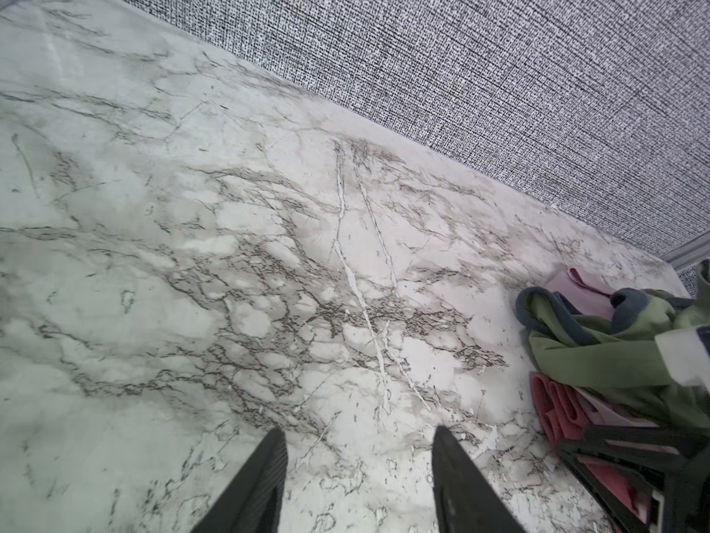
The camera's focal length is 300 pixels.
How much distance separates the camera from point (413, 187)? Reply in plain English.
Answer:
The distance from the camera to point (413, 187) comes out to 0.405 m.
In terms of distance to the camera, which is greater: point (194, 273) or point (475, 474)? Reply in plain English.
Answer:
Measured from the camera, the farther of point (194, 273) and point (475, 474) is point (194, 273).
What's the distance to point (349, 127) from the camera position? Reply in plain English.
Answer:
The estimated depth of point (349, 127) from the camera is 0.418 m.
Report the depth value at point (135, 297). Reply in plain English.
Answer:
The depth at point (135, 297) is 0.205 m.
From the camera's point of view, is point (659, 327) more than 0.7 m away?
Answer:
no
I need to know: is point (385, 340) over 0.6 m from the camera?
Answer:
no
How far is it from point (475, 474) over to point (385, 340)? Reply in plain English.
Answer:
The vector from point (475, 474) to point (385, 340) has a length of 0.194 m.
